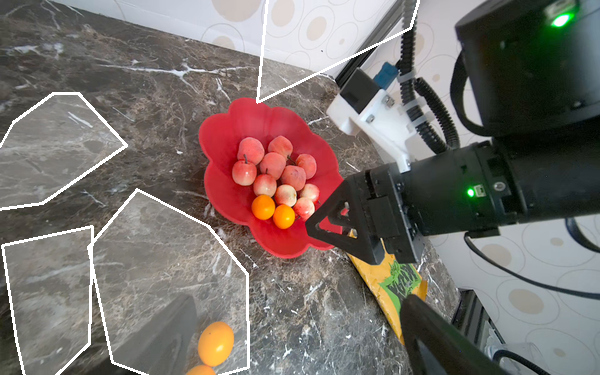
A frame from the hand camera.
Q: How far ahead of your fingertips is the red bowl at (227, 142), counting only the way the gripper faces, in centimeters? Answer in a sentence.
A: To be level with the red bowl at (227, 142), the gripper must still advance 24.6cm.
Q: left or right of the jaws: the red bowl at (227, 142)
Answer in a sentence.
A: In the photo, the red bowl at (227, 142) is found to the left of the gripper.
